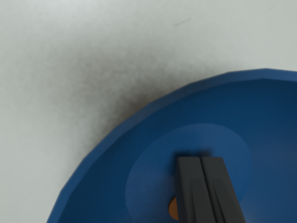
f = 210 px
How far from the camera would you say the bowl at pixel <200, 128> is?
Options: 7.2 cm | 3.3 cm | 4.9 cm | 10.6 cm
10.6 cm

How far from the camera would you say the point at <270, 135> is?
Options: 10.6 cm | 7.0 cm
10.6 cm

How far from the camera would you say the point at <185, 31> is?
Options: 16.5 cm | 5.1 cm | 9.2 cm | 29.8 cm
9.2 cm

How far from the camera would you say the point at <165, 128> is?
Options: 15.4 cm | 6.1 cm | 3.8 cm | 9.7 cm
9.7 cm

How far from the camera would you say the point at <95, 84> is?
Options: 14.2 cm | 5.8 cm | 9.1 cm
9.1 cm

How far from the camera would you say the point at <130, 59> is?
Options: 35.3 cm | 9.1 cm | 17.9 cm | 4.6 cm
9.1 cm

